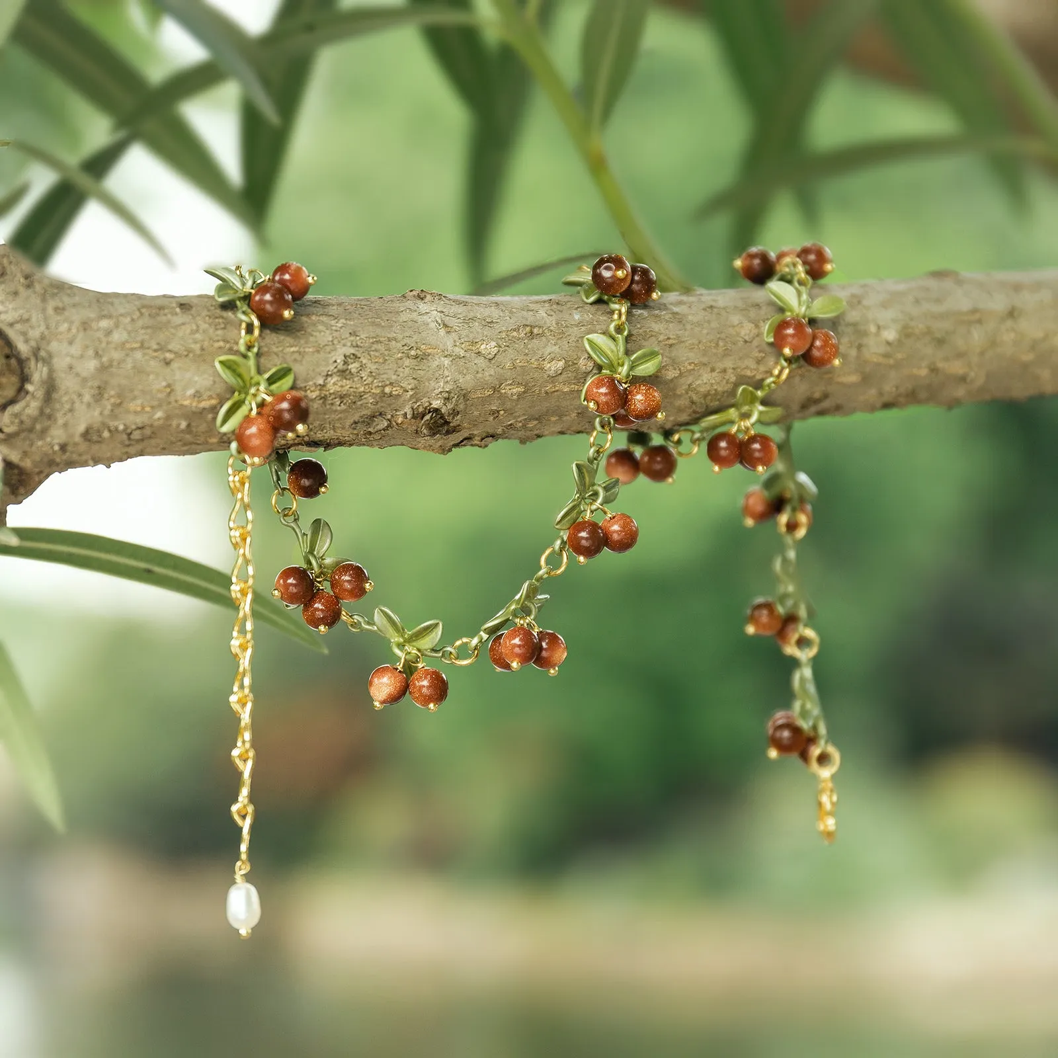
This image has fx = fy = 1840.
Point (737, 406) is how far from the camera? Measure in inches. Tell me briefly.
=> The camera is 8.7 inches from point (737, 406).
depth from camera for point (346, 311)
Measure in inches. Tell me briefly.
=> I'd estimate 8.1 inches.
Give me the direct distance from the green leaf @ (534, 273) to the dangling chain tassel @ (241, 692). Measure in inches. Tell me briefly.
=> 2.6 inches
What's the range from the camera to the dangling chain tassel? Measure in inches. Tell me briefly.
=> Approximately 8.3 inches.
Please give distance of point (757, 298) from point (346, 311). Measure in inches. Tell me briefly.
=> It's about 2.1 inches.
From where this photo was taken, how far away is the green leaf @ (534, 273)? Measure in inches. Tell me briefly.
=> Close to 9.4 inches.
